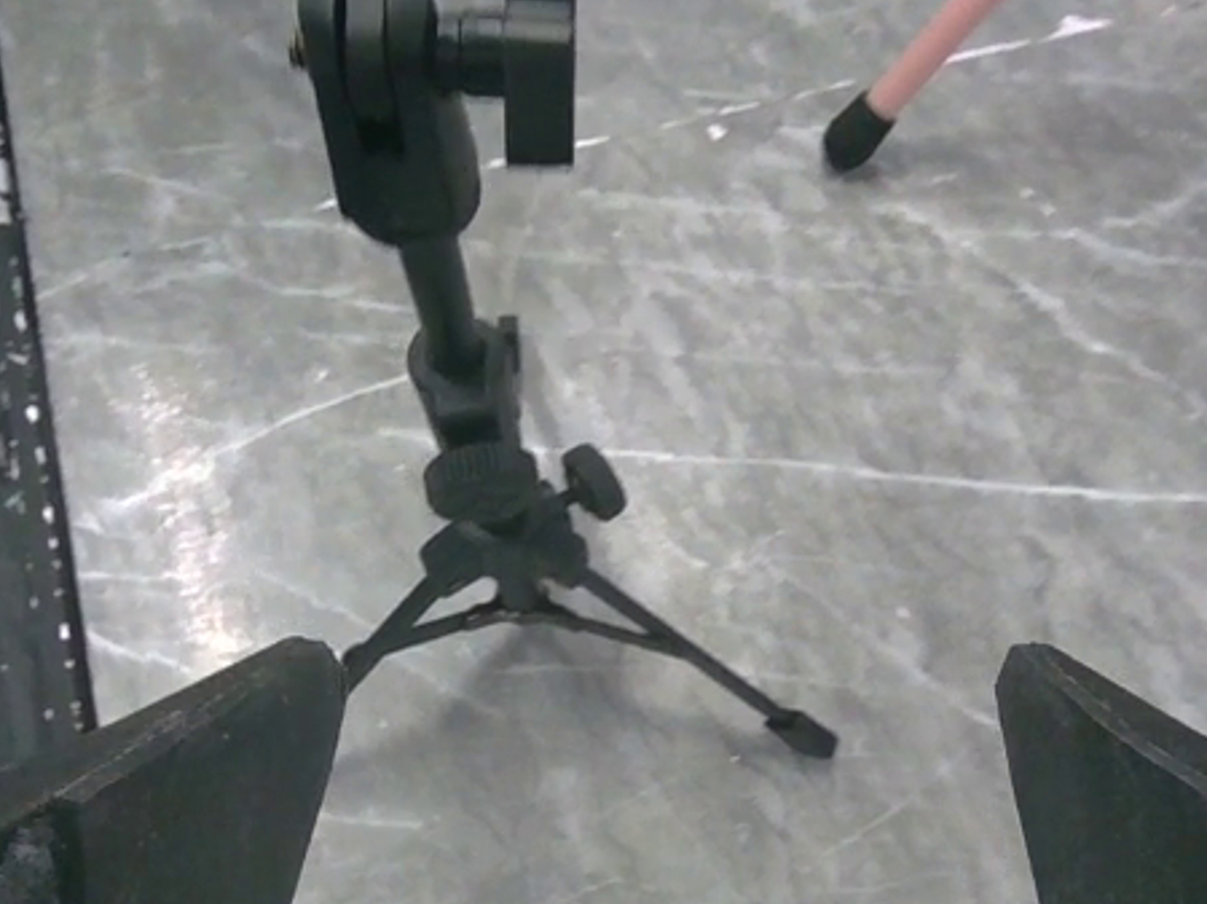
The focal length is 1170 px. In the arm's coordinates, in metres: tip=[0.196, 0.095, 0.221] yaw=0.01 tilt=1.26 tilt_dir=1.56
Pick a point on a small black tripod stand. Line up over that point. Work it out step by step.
Small black tripod stand: pixel (395, 57)
Spot straight below the gripper: (646, 862)
Offset right in the picture ≈ -0.035 m
Offset up in the picture ≈ 0.070 m
Picture right, in the arm's axes = (cos(yaw), sin(yaw)) = (cos(0.01), sin(0.01)) = (1.000, 0.010)
Picture up, in the arm's axes = (-sin(yaw), cos(yaw)) = (-0.010, 1.000)
Move = offset right * picture right + offset up * picture up = -0.035 * (1.000, 0.010) + 0.070 * (-0.010, 1.000) = (-0.036, 0.070) m
Target = tip + move = (0.196, 0.095) + (-0.036, 0.070) = (0.160, 0.165) m
Distance to move = sqrt((-0.036)^2 + 0.070^2) = 0.079 m
Already lined up (within 0.02 m)? 0.079 >= 0.02, so no
